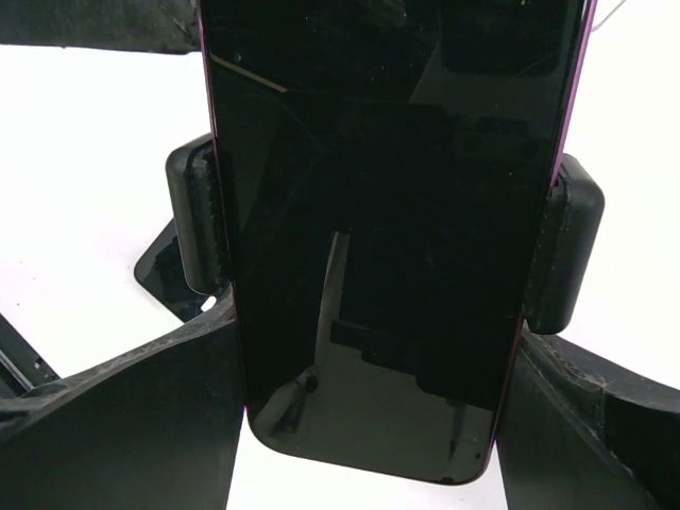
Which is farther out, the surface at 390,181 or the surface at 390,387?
The surface at 390,387
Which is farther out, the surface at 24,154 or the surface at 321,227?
The surface at 24,154
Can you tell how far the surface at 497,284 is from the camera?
9.5cm
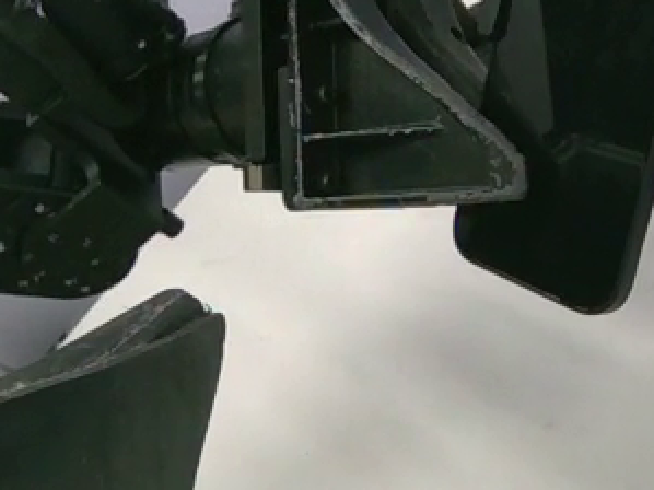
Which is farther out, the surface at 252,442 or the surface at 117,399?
The surface at 252,442
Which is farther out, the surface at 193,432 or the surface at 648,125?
The surface at 648,125
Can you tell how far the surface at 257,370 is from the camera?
63.6cm
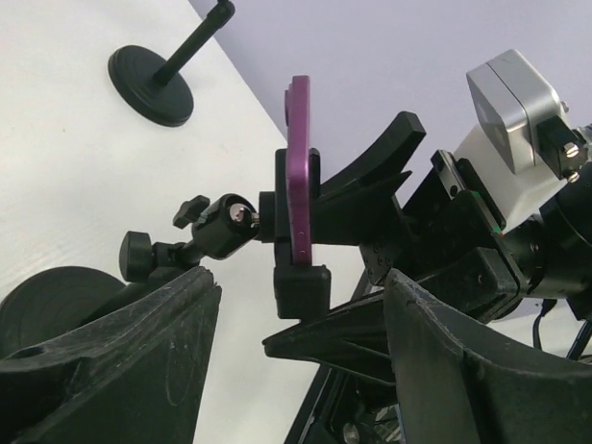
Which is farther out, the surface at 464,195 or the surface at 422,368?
The surface at 464,195
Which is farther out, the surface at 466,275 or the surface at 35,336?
The surface at 35,336
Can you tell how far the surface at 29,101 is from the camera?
39.1cm
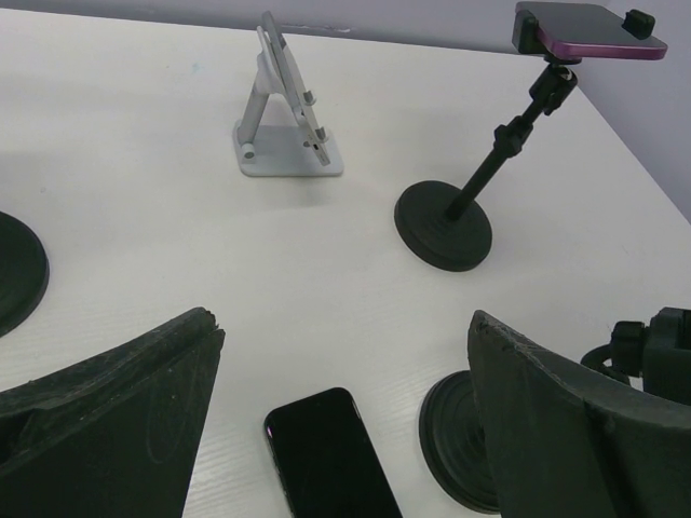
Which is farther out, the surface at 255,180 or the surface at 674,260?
The surface at 674,260
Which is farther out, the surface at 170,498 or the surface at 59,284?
The surface at 59,284
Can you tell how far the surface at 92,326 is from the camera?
33.7cm
